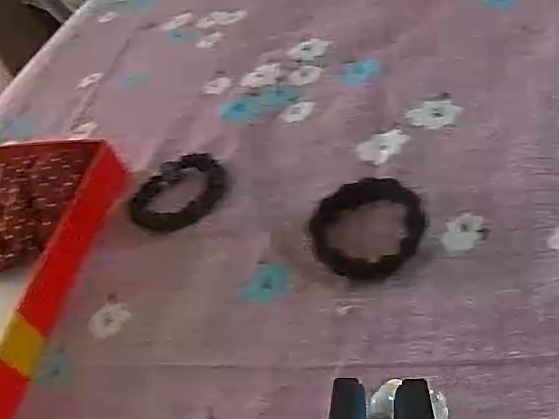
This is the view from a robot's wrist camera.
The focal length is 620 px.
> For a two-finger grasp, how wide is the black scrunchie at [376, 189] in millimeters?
approx. 54 mm
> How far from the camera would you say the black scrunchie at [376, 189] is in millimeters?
approx. 300 mm
